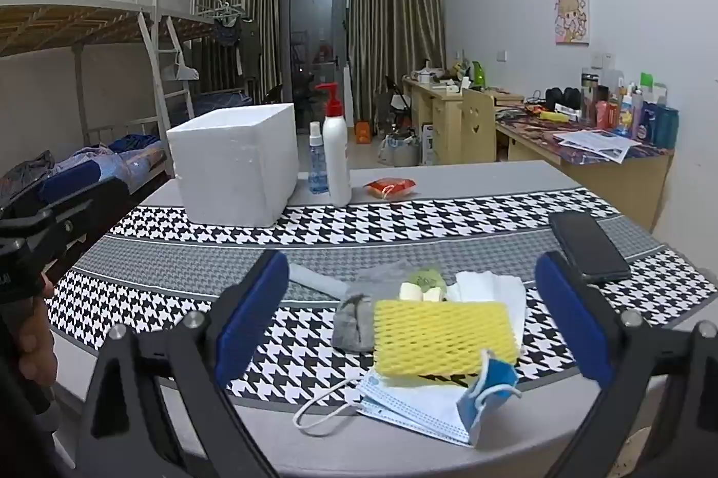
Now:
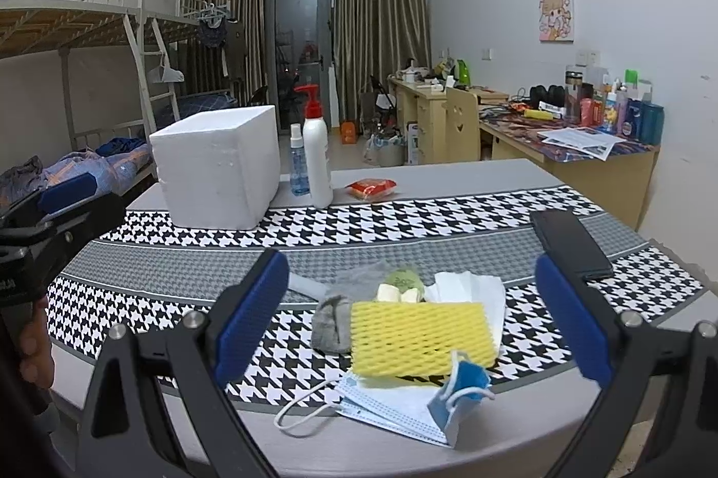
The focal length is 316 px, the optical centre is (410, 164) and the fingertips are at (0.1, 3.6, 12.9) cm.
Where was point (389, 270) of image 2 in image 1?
[411, 269]
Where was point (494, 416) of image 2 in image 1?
[515, 416]
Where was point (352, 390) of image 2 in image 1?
[374, 389]
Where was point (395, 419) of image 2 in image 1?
[417, 418]
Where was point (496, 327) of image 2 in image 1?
[517, 327]
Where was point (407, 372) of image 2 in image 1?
[430, 371]
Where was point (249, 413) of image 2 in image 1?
[267, 411]
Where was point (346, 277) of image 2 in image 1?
[366, 275]
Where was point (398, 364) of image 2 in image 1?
[421, 363]
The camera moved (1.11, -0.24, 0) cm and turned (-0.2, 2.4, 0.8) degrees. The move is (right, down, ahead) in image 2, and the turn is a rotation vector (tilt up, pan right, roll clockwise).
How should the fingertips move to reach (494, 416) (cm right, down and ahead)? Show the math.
Match in image 1: (515, 416)
Lens distortion: too large to triangulate
Estimated depth ≈ 17.5 cm
Right of the camera ≈ 6.4 cm
Down from the camera ≈ 19.1 cm
From the fingertips = (right, down, depth) − fingertips = (6.4, 19.1, 17.5) − (0.1, 3.6, 12.9) = (6.3, 15.5, 4.6) cm
Between the fingers? no
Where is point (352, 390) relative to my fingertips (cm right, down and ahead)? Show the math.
Match in image 1: (374, 389)
Lens distortion: too large to triangulate
Estimated depth ≈ 18.7 cm
Right of the camera ≈ -4.3 cm
Down from the camera ≈ 16.7 cm
From the fingertips = (right, down, depth) − fingertips = (-4.3, 16.7, 18.7) − (0.1, 3.6, 12.9) = (-4.4, 13.1, 5.8) cm
Between the fingers? no
